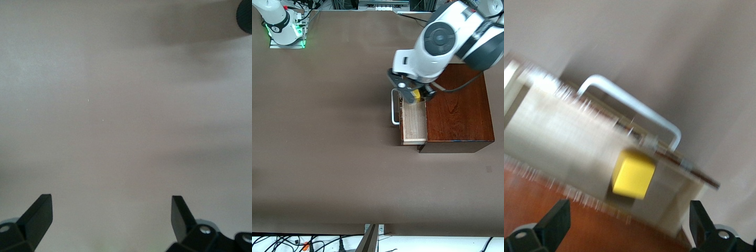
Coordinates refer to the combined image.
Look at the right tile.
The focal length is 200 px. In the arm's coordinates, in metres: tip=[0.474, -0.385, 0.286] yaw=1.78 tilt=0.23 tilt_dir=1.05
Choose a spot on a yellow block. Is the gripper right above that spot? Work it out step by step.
Yellow block: at (633, 174)
Going straight down, the gripper lands at: (617, 141)
Error right in the image: about 0.019 m
Error up in the image: about -0.039 m
Image right, in the arm's axes = (cos(yaw), sin(yaw)) = (cos(1.78), sin(1.78)) = (-0.208, 0.978)
Image up, in the arm's axes = (-sin(yaw), cos(yaw)) = (-0.978, -0.208)
Move = error right * image right + error up * image up = 0.019 * (-0.208, 0.978) + (-0.039) * (-0.978, -0.208) = (0.034, 0.027) m
New position = tip + move = (0.474, -0.385) + (0.034, 0.027) = (0.508, -0.358) m
Distance to move = sqrt(0.034^2 + 0.027^2) = 0.043 m
Lined up (within 0.02 m)? 0.043 >= 0.02, so no
